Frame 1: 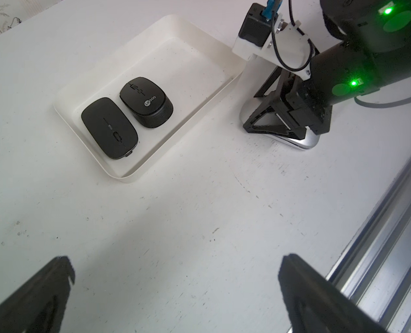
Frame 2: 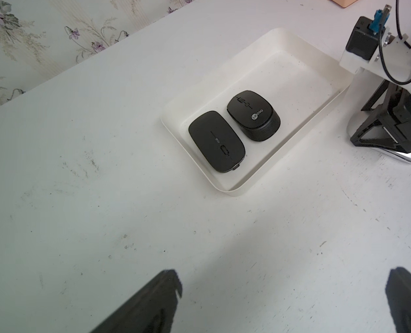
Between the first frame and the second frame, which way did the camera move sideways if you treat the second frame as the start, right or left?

right

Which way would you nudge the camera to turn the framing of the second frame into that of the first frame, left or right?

right

